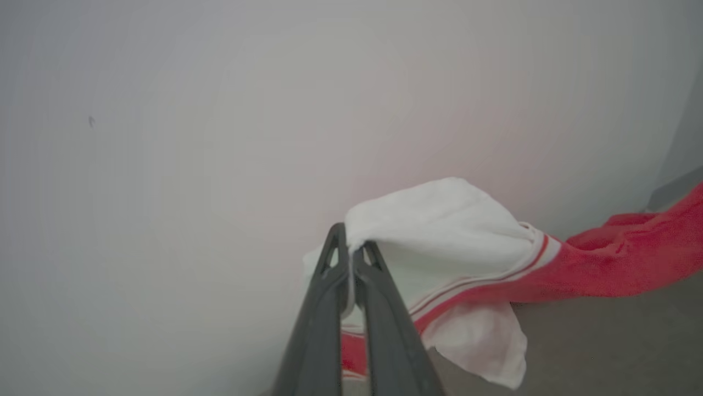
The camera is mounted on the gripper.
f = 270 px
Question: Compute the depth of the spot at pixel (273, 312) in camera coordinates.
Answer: 36.7 cm

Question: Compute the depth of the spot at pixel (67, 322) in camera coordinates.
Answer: 31.6 cm

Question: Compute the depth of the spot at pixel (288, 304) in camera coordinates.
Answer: 36.4 cm

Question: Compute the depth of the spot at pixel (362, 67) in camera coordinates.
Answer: 24.8 cm

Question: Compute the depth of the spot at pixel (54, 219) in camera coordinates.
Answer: 25.8 cm

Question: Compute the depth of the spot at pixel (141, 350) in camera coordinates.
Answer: 35.9 cm

